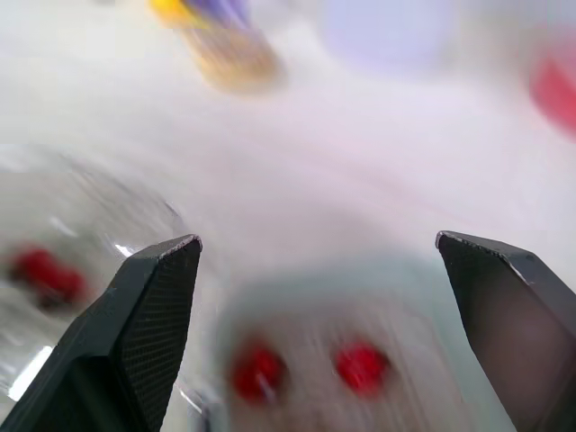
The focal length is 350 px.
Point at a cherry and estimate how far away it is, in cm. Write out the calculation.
Location: (363, 366)
Edge pixels: (341, 350), (382, 385)
Size in the image = √((382 − 341)² + (385 − 350)²) = 54 px
Real size ≈ 3.4 cm
Distance from the camera = focal length × real size ÷ size in the image = 350 × 3.4 ÷ 54 = 22.0 cm
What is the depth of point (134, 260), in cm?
7.5
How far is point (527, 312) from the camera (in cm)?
6.5
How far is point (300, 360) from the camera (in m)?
0.237
